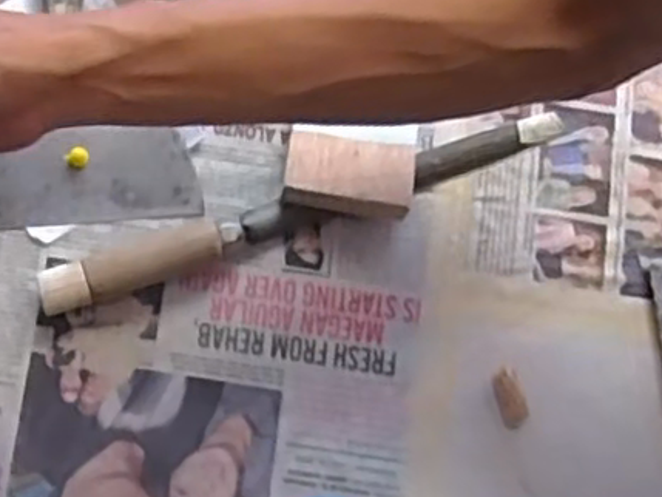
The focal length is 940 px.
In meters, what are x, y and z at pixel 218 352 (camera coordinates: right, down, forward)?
(-0.066, 0.060, 0.538)

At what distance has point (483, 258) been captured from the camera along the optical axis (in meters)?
0.581

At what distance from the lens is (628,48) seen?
17.20 inches

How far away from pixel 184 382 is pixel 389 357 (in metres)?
0.118

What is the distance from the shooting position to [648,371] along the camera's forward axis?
0.595m

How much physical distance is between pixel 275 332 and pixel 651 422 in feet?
0.720

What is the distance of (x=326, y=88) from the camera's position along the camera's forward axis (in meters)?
0.404

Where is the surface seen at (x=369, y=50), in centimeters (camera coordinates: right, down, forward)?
(1.4, -8.3, 40.0)

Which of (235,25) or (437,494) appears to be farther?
(437,494)

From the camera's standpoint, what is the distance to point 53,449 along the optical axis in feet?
1.654

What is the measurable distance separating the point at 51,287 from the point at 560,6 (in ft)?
0.939

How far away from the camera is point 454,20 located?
1.349 feet

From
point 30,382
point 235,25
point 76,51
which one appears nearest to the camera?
point 76,51

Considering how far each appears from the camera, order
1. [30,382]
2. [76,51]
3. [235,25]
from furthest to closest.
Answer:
[30,382], [235,25], [76,51]

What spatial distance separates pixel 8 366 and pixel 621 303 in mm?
356

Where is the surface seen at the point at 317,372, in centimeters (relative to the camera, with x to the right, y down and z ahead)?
(-1.1, 7.0, 54.6)

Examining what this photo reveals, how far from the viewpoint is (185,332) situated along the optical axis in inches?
21.11

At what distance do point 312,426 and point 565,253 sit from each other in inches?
7.16

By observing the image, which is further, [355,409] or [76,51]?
[355,409]

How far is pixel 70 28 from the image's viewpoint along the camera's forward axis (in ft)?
1.096

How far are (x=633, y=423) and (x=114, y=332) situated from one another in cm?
29.9

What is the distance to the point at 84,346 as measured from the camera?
520 millimetres
